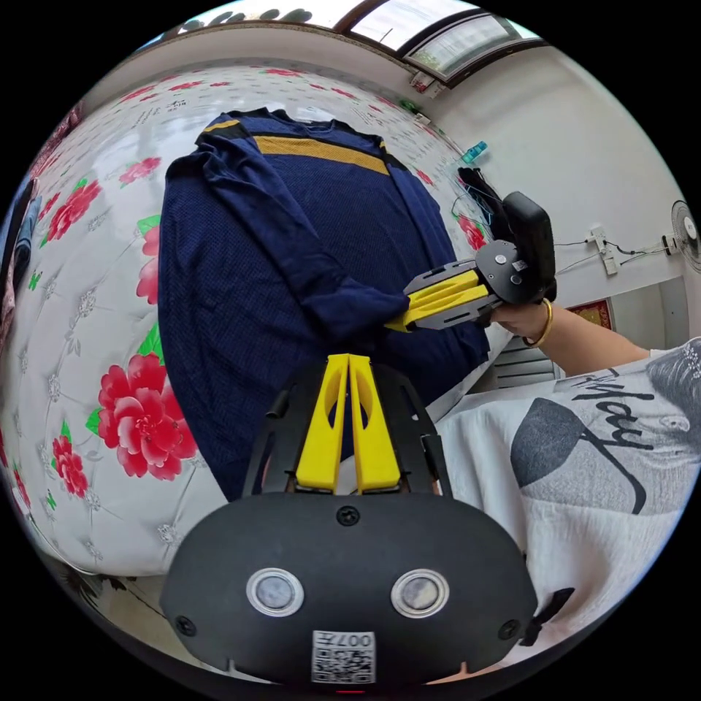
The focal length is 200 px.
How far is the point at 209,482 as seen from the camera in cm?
15.9

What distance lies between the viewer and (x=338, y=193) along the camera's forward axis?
30.3 cm

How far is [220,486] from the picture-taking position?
0.16m

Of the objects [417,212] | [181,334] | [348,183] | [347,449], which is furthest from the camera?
[417,212]

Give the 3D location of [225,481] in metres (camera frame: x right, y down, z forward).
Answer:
(-0.132, 0.129, 0.163)

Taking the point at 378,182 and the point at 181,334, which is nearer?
the point at 181,334

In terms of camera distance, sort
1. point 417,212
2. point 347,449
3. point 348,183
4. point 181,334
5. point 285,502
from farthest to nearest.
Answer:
1. point 417,212
2. point 348,183
3. point 347,449
4. point 181,334
5. point 285,502

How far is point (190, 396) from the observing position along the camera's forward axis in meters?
0.17

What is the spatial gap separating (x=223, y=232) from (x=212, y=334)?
137mm

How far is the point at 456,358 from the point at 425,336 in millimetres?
90

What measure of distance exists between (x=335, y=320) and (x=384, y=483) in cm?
19.6

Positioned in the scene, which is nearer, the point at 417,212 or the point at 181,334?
the point at 181,334

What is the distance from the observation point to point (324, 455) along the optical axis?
6.8 centimetres

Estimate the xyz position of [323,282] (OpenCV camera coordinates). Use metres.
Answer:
(-0.040, -0.096, 0.255)

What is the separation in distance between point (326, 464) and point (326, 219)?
335mm

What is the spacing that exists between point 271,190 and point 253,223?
82 mm

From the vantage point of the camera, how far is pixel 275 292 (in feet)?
0.75

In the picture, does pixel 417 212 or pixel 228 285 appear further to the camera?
pixel 417 212

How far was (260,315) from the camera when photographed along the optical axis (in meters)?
0.21

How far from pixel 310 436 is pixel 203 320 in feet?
0.64

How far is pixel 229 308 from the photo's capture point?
0.20 meters

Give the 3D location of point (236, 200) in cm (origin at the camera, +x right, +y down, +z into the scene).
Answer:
(-16.8, -22.3, 21.4)

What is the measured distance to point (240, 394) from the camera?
0.19 m
